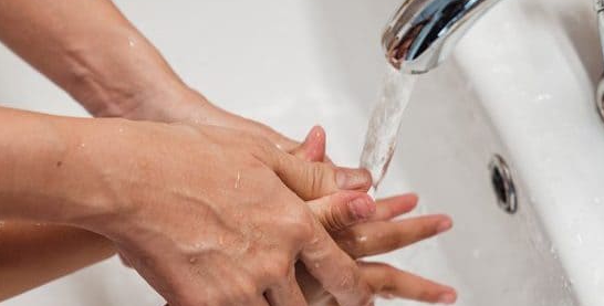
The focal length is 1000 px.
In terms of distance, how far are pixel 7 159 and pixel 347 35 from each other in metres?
0.60

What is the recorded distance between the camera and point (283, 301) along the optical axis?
0.72m

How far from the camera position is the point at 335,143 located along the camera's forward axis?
1.15 m

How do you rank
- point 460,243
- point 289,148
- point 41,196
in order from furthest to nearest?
point 460,243
point 289,148
point 41,196

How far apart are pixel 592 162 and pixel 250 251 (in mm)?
266

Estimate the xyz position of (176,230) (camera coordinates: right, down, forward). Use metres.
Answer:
(-0.08, 0.05, 0.66)

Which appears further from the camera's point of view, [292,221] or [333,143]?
[333,143]

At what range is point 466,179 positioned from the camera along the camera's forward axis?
0.95m

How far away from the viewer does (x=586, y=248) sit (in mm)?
717

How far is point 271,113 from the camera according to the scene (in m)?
1.18

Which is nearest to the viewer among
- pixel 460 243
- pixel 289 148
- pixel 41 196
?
pixel 41 196

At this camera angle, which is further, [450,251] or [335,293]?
[450,251]

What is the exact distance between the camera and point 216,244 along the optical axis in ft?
2.23

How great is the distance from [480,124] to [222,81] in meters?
0.41

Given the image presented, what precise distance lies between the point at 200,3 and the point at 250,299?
1.70 ft

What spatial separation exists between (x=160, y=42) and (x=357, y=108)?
0.78 feet

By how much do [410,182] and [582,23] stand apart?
309 millimetres

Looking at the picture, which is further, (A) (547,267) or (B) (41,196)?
(A) (547,267)

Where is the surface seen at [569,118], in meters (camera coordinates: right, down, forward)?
(0.21, -0.03, 0.78)

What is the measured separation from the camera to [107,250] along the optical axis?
2.68 ft

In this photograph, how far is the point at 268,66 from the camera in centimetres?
118

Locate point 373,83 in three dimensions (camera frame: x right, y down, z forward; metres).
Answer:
(0.08, -0.08, 1.11)

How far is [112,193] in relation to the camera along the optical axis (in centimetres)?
63
